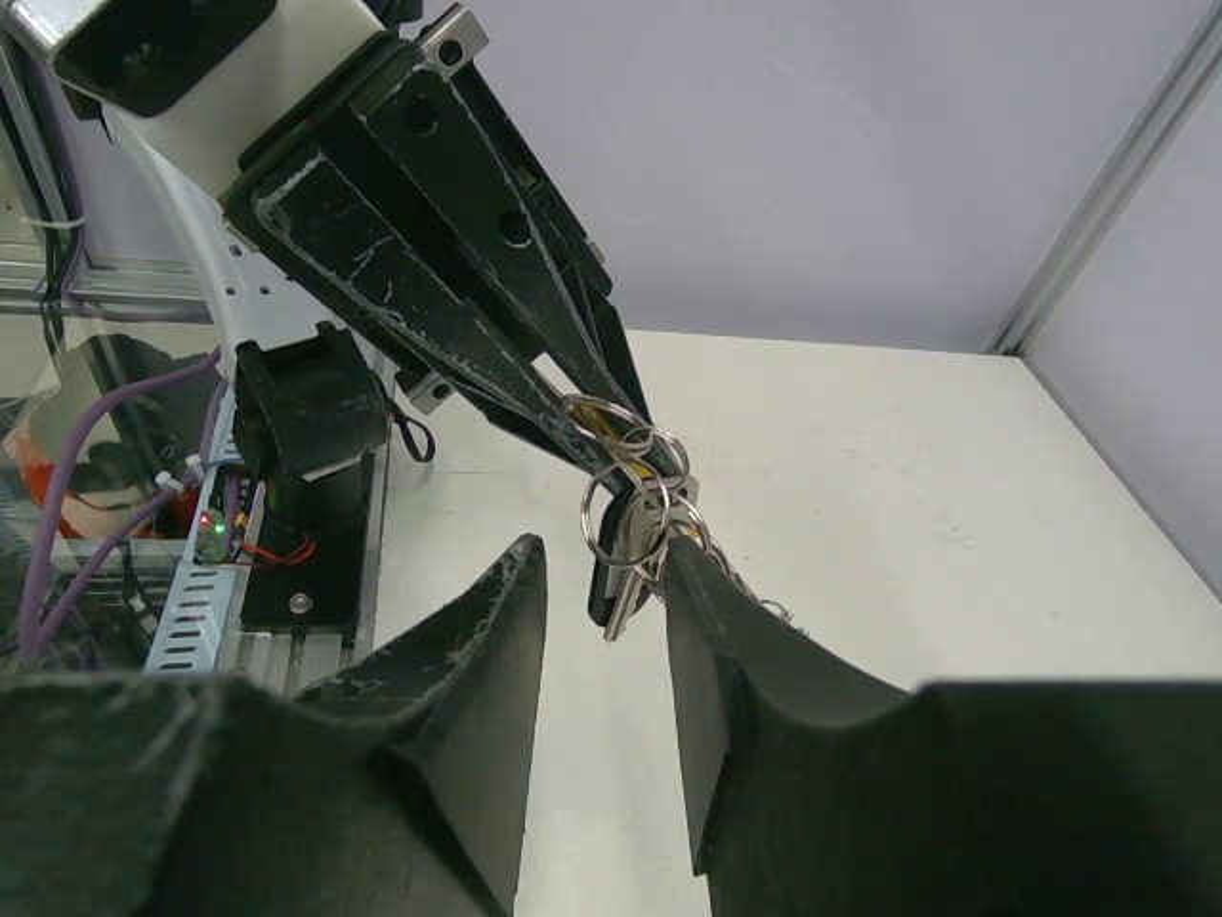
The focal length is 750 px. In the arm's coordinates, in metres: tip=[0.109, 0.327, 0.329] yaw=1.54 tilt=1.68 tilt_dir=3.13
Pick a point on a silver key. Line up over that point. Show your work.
Silver key: pixel (629, 575)
Spot straight below the gripper: below the picture
Error right in the picture: about 0.011 m
Error up in the picture: about 0.021 m
Picture right, in the arm's axes = (cos(yaw), sin(yaw)) = (cos(1.54), sin(1.54)) = (0.031, 1.000)
Picture up, in the arm's axes = (-sin(yaw), cos(yaw)) = (-1.000, 0.031)
Move = error right * picture right + error up * picture up = 0.011 * (0.031, 1.000) + 0.021 * (-1.000, 0.031) = (-0.021, 0.012) m
New position = tip + move = (0.109, 0.327) + (-0.021, 0.012) = (0.088, 0.339) m
Distance to move = sqrt((-0.021)^2 + 0.012^2) = 0.024 m
Already lined up (within 0.02 m)? 0.024 >= 0.02, so no
